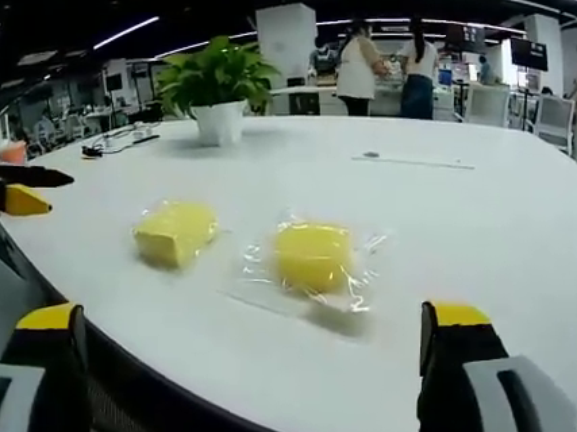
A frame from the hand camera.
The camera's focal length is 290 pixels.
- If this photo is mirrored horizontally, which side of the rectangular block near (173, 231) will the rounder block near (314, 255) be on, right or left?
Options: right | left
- left
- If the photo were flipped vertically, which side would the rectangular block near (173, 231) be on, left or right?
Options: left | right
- left
